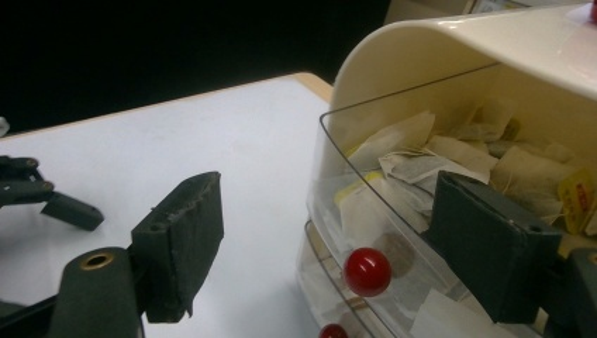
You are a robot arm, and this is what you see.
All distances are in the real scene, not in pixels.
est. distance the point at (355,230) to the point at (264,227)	16.3 cm.
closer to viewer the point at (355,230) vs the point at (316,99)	The point at (355,230).
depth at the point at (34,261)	23.8 cm.
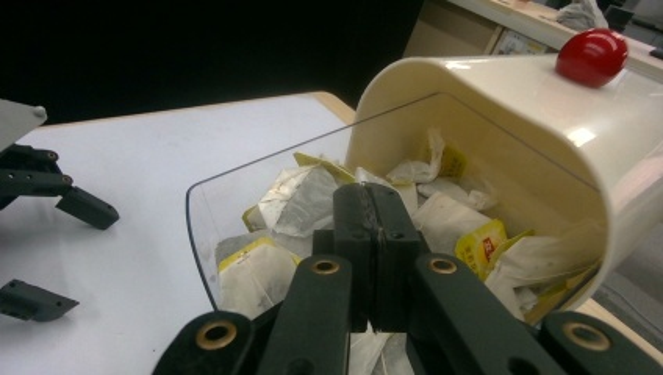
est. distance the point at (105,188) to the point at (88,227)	5.0 cm.
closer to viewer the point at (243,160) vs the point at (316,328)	The point at (316,328).
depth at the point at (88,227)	28.6 cm.
